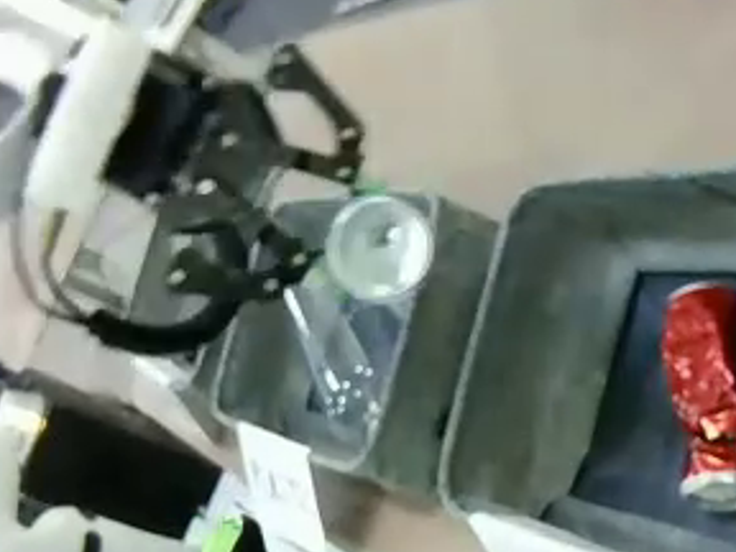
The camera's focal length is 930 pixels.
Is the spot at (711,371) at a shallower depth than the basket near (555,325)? Yes.
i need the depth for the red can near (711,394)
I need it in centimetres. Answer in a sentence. The red can near (711,394) lies at roughly 48.2 centimetres from the camera.
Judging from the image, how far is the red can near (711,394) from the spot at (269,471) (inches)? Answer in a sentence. Measured in 3D, the distance from the red can near (711,394) to the spot at (269,471) is 17.9 inches.
